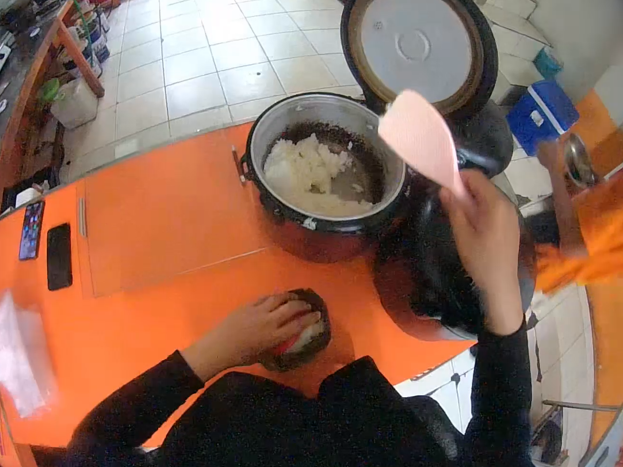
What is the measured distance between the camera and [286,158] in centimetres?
52.9

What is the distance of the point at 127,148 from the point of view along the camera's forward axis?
2.130 ft

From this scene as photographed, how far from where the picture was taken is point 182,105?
166.0 cm

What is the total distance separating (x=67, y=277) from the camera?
49.6 cm

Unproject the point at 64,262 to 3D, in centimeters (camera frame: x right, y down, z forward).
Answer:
(-57.4, 6.2, 50.8)

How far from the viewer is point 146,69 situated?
177.2 centimetres

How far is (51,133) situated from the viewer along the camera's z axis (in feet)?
4.318

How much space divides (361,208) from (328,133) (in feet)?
0.553

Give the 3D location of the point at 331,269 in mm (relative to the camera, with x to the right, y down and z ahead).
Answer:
(33, 59, 487)

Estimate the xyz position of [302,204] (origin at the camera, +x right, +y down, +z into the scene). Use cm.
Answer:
(-1.5, -5.3, 53.2)

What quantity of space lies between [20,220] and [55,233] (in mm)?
174

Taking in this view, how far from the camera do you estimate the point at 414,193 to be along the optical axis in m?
0.442

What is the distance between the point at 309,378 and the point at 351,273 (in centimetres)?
19.6

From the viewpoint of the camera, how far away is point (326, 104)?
19.40 inches

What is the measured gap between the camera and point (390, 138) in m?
0.297
